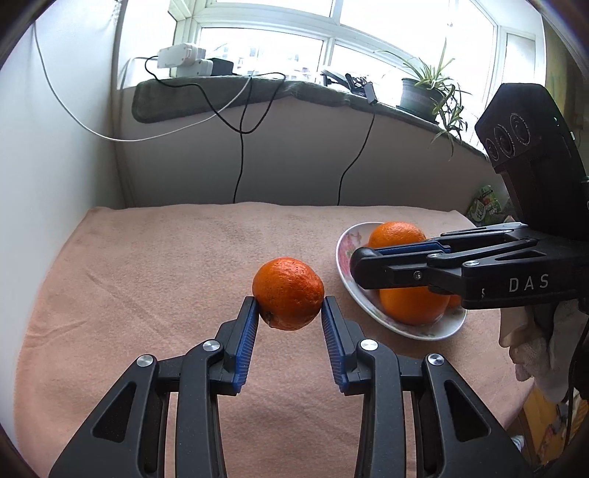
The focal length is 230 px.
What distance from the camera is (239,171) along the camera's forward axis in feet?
1.397

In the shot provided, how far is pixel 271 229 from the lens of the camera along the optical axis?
0.291m

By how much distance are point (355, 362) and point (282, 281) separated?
2.03 inches

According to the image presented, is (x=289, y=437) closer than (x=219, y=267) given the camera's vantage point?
Yes

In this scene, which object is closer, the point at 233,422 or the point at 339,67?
the point at 233,422

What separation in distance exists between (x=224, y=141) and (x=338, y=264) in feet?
1.044

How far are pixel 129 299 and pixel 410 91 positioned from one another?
2.507ft

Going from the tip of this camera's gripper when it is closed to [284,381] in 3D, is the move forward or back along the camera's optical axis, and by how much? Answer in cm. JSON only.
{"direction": "forward", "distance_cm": 2.1}

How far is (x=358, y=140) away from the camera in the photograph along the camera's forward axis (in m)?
0.442

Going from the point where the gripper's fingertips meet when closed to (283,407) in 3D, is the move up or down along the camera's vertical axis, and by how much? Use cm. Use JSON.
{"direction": "down", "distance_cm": 8.4}

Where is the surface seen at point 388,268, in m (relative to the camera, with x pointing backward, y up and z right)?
(-0.112, -0.013, 0.052)

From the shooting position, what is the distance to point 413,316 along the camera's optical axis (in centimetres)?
17.5

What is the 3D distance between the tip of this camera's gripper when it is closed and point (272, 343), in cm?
6.9

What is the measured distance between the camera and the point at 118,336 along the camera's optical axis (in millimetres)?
145

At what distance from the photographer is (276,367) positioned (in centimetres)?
16.1

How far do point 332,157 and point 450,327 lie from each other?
15.57 inches

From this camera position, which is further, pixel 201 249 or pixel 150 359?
pixel 201 249

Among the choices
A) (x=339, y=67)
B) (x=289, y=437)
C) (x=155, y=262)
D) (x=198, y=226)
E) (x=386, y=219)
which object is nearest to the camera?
(x=289, y=437)

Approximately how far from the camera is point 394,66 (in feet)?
3.080

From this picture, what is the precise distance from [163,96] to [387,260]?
0.431 m

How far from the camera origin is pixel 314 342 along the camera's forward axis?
18.3 cm

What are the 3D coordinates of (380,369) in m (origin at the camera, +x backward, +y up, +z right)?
(-0.063, -0.042, 0.030)

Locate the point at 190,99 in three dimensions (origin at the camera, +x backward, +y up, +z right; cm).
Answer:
(-31.4, 25.8, -17.7)

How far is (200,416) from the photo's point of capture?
4.5cm

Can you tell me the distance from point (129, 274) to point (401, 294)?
0.272 m

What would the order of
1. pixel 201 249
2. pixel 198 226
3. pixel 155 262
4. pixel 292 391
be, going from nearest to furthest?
1. pixel 292 391
2. pixel 155 262
3. pixel 201 249
4. pixel 198 226

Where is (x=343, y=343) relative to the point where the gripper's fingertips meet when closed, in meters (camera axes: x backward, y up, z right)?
(0.051, -0.003, 0.021)
